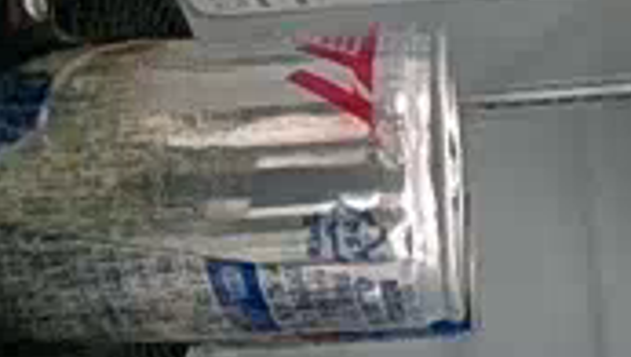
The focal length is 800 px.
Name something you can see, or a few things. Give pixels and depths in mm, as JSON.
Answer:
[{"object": "can", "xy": [268, 191], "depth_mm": 130}]

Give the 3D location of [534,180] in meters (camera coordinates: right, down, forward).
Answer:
(0.121, 0.001, 0.425)

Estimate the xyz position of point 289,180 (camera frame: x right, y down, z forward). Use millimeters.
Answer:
(-4, 0, 130)

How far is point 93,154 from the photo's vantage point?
0.444 ft

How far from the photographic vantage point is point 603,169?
41.8 centimetres

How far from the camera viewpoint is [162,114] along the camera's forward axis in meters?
0.14

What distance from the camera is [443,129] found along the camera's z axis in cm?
13.5

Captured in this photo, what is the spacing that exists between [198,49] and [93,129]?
0.080ft

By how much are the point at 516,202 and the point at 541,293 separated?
5.2 centimetres

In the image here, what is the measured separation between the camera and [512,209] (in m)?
0.43

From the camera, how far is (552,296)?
0.41 meters

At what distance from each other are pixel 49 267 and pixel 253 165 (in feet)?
0.12

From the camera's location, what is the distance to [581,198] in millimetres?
418

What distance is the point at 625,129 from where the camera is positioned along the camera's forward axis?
1.368 ft

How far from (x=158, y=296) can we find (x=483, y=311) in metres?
0.31
